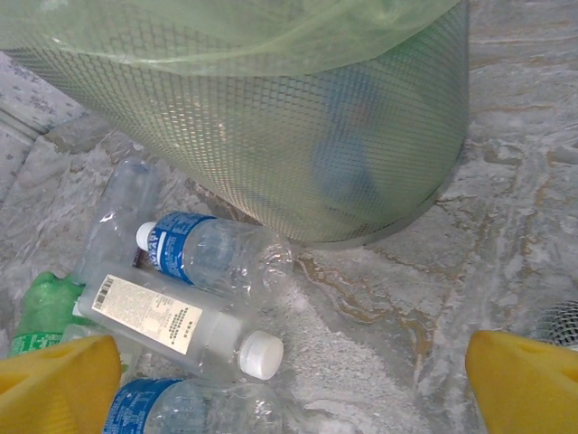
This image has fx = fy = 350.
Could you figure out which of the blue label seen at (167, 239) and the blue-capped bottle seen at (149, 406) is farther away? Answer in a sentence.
As for the blue label seen at (167, 239) and the blue-capped bottle seen at (149, 406), the farther away is the blue label.

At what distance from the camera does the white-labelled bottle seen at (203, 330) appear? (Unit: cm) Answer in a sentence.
The white-labelled bottle seen at (203, 330) has a depth from the camera of 25.0 cm.

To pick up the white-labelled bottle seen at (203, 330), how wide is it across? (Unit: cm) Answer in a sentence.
The white-labelled bottle seen at (203, 330) is approximately 5.6 cm in width.

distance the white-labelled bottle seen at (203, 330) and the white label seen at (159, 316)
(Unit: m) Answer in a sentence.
The direct distance between the white-labelled bottle seen at (203, 330) and the white label seen at (159, 316) works out to 0.045 m.

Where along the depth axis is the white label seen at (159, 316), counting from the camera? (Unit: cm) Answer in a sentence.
The range from the camera to the white label seen at (159, 316) is 27.2 cm.

